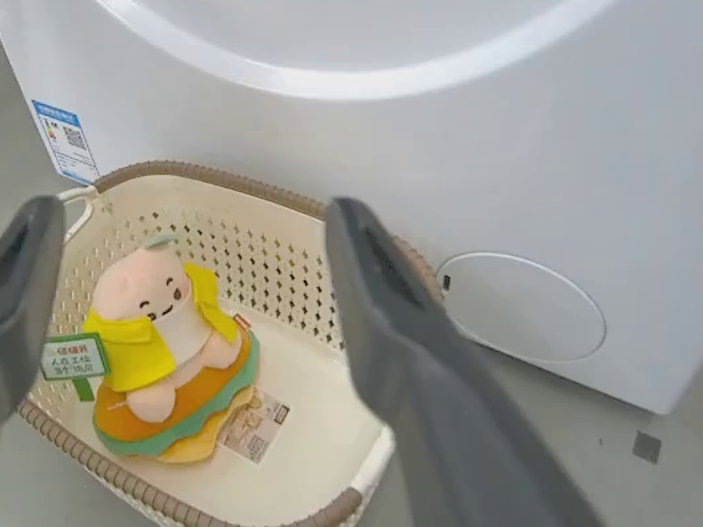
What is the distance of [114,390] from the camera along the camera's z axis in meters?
0.470

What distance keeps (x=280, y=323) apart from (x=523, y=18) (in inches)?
13.02

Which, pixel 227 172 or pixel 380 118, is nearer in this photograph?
pixel 380 118

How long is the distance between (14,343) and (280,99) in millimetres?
402

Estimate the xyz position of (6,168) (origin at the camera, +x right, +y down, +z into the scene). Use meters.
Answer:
(-0.439, -0.118, 0.768)

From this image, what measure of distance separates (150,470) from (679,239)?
385mm

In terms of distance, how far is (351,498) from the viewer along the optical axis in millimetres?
374

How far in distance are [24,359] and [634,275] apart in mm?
422

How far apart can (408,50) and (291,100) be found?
90mm

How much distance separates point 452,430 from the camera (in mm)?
80

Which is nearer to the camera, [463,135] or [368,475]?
[368,475]

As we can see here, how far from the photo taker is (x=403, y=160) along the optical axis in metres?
0.459

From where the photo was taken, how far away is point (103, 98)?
556 mm

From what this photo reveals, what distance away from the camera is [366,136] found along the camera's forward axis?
17.98 inches

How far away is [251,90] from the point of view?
0.468 metres

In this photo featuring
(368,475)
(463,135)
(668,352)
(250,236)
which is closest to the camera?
(368,475)

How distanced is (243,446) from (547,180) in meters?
0.299

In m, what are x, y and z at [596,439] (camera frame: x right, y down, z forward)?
(0.175, 0.127, 0.564)

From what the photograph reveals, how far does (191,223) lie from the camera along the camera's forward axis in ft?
1.857

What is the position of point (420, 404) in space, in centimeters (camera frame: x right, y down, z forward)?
(0.7, 1.6, 8.4)

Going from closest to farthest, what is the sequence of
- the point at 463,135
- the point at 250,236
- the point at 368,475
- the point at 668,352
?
the point at 368,475, the point at 463,135, the point at 668,352, the point at 250,236

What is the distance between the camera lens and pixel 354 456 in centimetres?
53.3

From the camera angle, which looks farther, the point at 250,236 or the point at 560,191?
the point at 250,236
